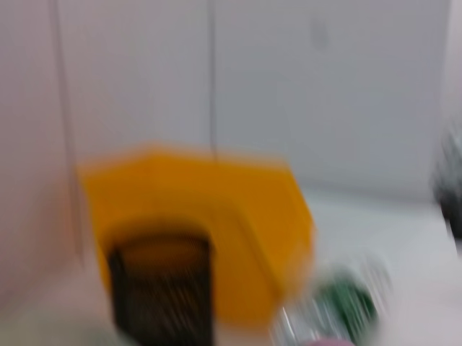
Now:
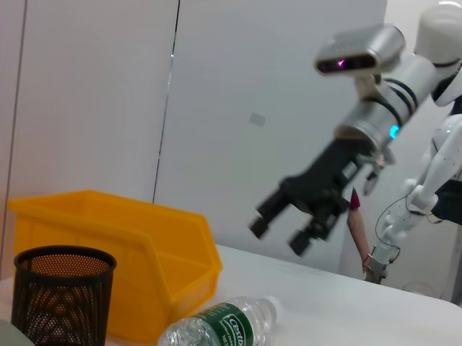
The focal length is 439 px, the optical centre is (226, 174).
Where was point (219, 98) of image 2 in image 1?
[276, 30]
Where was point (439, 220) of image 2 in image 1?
out of view
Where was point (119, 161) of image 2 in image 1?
[179, 116]
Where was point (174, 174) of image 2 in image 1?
[235, 122]
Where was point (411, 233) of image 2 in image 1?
out of view
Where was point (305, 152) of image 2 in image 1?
[384, 79]
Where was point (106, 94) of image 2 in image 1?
[157, 44]
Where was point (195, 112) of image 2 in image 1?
[251, 51]
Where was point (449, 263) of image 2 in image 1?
out of view
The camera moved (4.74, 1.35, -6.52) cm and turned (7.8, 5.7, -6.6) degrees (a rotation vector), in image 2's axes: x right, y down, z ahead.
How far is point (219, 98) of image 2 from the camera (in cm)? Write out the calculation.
In image 1: (276, 30)
Lens distortion: small
Corrected for the turn = (276, 30) rotated by (-7.8, -5.7, 6.6) degrees = (243, 98)
Disparity in x = 243 − 219 = 24 px
Pixels from centre = 243 − 226 = 17 px
Depth = (focal length × move right − pixels from centre × move ahead) ÷ disparity = (439 × 4.74 − 17 × (-6.52)) ÷ 24 = (2080.86 − (-110.84)) ÷ 24 = 2191.7 ÷ 24 = 91.3 cm
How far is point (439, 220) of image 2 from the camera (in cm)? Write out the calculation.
In image 1: out of view, so can't triangulate
Depth by eye ≈ 228.3 cm
